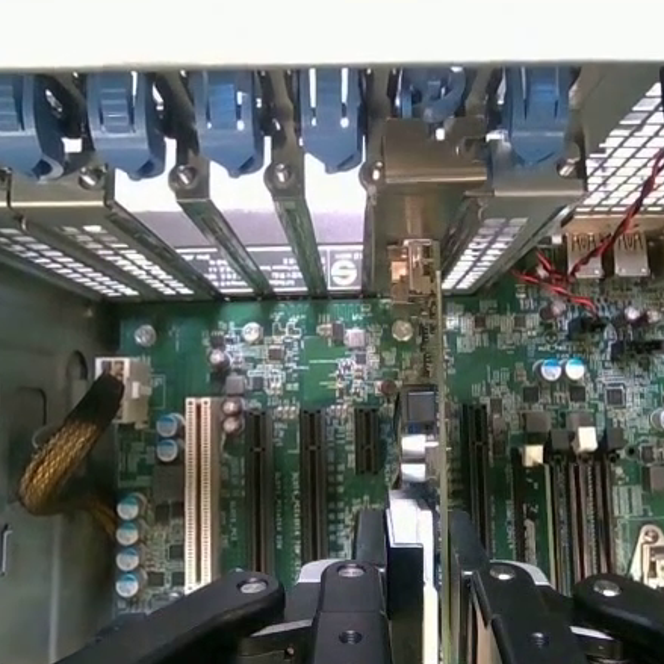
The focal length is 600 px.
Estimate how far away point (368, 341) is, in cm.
23.3
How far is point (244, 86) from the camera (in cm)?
11.2
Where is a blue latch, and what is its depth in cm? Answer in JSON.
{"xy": [121, 106], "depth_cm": 11.1}
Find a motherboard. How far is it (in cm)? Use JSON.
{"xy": [657, 439], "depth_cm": 23.1}
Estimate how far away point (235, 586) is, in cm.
9.8
